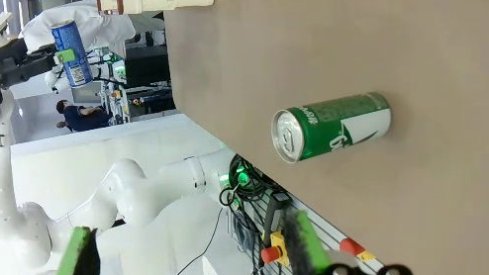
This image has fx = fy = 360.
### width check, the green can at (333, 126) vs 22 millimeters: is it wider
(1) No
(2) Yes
2

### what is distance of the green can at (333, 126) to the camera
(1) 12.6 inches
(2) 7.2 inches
1

